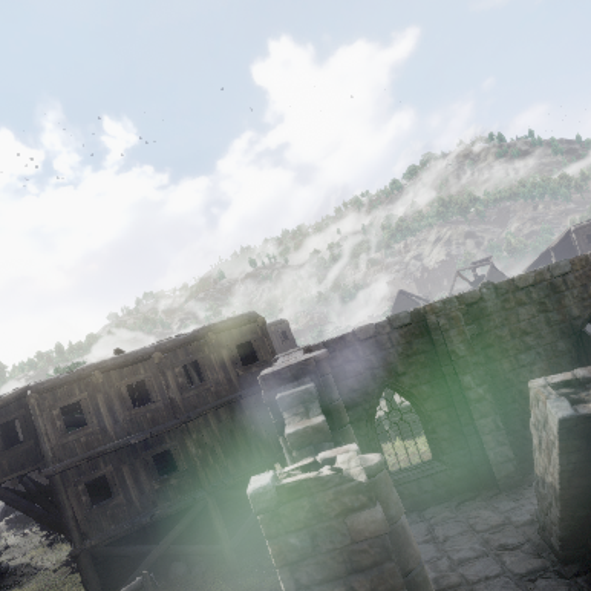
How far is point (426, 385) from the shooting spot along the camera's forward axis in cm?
1551

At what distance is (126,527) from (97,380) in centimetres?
528

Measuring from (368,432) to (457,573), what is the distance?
5024 millimetres

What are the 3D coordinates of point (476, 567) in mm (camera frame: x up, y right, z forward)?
(-6451, 4271, 11078)

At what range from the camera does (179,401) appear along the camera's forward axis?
59.8ft

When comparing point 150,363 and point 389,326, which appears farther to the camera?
point 150,363

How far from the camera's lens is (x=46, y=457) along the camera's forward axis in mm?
15988

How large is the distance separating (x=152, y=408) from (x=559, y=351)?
14.0 metres

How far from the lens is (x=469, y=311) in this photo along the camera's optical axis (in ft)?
51.3

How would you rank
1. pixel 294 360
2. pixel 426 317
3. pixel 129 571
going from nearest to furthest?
pixel 294 360 < pixel 426 317 < pixel 129 571

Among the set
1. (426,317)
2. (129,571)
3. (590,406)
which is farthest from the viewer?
(129,571)

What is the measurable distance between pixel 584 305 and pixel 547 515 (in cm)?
778

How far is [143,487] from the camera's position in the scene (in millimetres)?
16921

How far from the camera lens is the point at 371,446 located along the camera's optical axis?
15.4 m

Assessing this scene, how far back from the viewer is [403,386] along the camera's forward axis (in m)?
15.5

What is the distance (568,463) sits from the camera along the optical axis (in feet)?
28.7

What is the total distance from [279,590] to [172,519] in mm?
5928

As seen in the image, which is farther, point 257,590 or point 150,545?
point 150,545

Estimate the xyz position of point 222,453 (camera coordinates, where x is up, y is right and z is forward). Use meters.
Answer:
(-6.17, -2.80, 18.21)

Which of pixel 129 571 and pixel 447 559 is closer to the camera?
pixel 447 559

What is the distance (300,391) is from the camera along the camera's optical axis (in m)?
9.89

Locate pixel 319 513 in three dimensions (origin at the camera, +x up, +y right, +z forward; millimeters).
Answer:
(-2449, 263, 5237)

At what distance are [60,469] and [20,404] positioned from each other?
3898 mm
